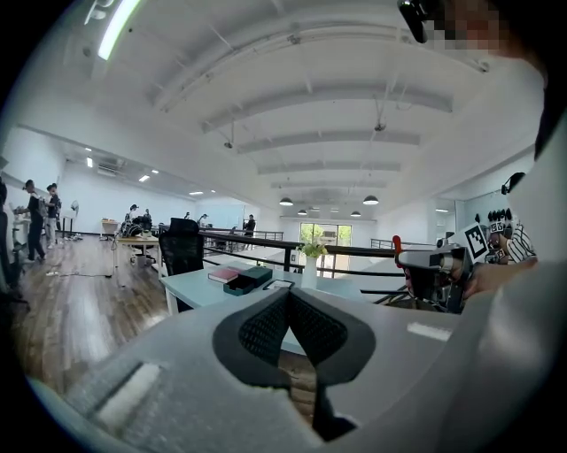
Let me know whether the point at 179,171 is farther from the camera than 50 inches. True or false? True.
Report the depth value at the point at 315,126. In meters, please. Looks like 2.946 meters.
